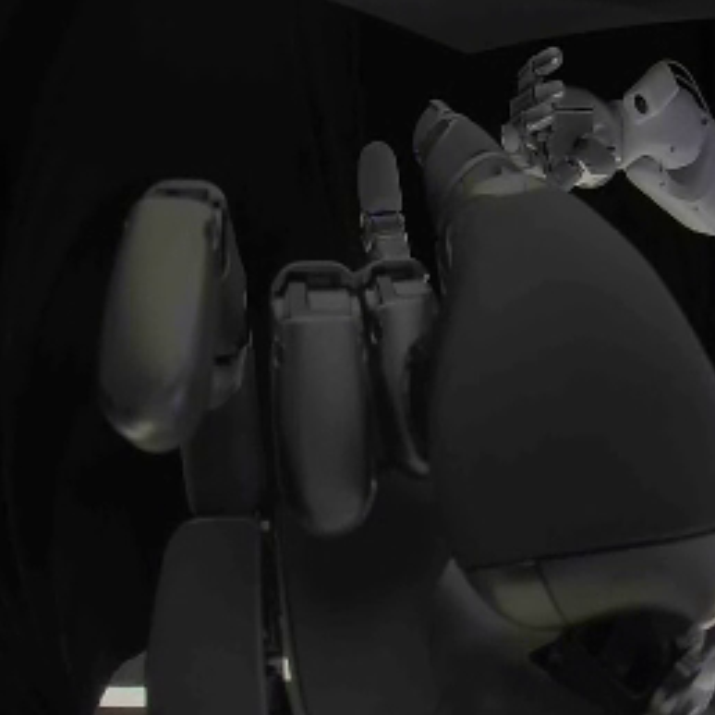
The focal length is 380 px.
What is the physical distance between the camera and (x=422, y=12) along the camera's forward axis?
423mm

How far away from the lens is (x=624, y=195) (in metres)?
0.78

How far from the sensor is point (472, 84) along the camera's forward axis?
800 mm

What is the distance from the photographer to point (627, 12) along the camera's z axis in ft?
1.19

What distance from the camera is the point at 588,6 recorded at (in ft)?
1.21

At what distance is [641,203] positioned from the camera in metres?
0.78
